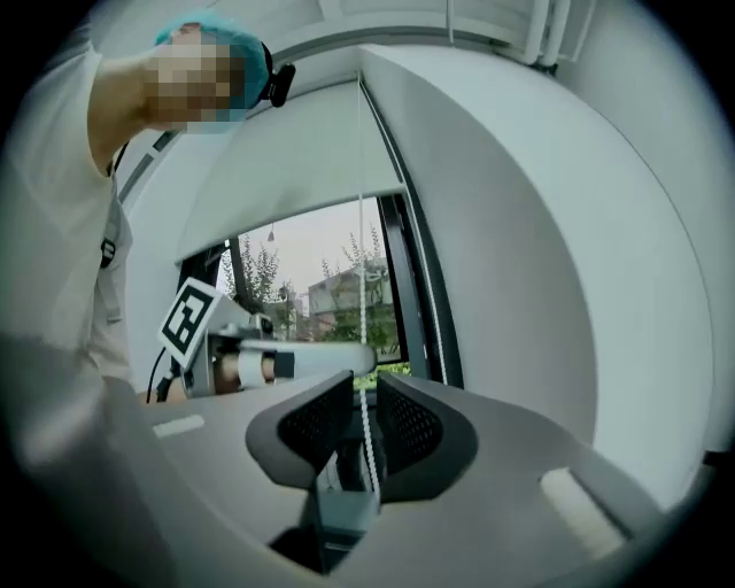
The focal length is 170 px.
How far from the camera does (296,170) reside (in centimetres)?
39.9

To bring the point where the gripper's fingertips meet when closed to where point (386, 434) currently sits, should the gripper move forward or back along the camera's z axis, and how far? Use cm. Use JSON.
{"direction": "back", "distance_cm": 2.3}

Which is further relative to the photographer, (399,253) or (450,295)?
(399,253)

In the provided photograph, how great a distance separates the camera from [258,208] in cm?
38.1

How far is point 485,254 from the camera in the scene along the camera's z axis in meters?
0.153

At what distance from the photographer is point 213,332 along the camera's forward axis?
96 mm

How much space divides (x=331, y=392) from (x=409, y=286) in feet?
0.914

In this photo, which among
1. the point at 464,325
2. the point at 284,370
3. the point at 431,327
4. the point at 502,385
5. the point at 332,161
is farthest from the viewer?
the point at 332,161

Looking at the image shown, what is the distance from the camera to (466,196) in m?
0.161

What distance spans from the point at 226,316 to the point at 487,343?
0.256m

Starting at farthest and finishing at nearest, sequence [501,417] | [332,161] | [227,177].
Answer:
1. [227,177]
2. [332,161]
3. [501,417]

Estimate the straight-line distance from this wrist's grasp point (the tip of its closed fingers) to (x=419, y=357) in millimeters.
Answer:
227

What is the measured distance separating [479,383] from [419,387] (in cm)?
18.2

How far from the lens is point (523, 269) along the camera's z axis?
0.334ft

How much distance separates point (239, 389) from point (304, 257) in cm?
62.3

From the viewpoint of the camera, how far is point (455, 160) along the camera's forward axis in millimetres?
157

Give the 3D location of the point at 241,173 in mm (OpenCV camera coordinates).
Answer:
(-439, -402, 456)

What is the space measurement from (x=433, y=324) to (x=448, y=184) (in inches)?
8.93

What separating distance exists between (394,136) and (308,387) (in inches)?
23.05

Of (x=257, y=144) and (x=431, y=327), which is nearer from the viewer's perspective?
(x=431, y=327)

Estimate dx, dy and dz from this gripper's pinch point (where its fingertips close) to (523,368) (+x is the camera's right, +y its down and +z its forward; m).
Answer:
(0.135, 0.012, 0.002)

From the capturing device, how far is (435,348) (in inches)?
11.64

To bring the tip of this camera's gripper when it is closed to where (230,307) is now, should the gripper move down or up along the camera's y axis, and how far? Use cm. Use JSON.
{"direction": "up", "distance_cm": 3.9}

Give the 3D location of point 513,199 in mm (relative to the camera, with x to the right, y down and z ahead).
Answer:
(103, -65, 94)

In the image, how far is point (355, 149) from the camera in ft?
1.272

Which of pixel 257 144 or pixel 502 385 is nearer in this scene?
pixel 502 385

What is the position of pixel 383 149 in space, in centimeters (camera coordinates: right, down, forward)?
(3.7, -36.0, 37.5)
